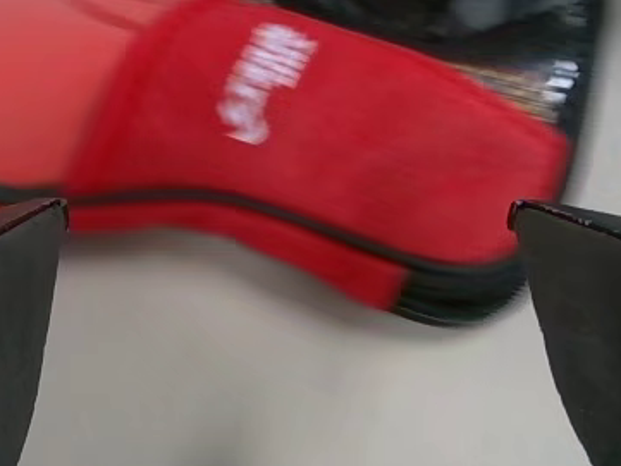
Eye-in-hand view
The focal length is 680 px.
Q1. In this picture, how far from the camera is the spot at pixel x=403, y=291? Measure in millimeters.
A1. Its depth is about 168 millimeters.

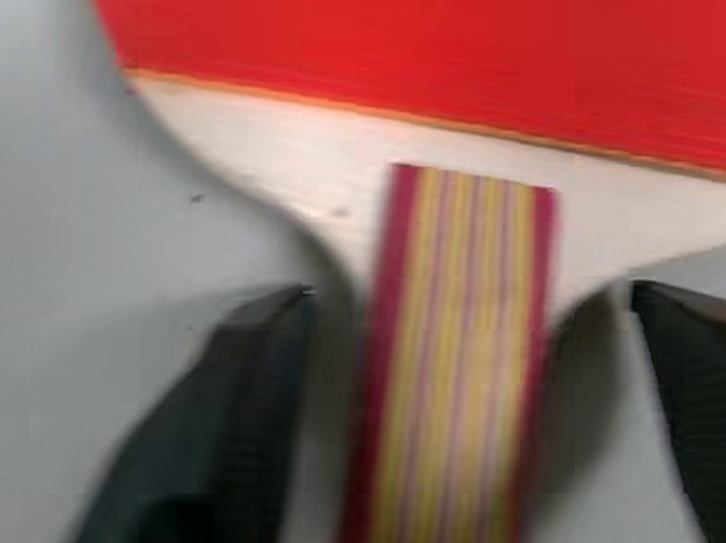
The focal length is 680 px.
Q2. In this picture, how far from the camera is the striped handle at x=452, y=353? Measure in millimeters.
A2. Its depth is about 90 millimeters.

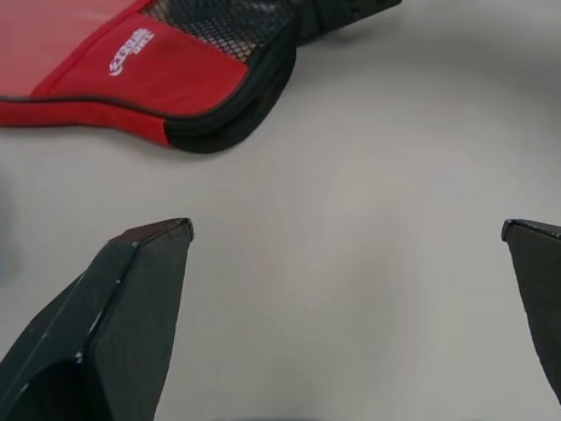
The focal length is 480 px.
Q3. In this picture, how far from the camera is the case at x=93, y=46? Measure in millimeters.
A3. Its depth is about 279 millimeters.

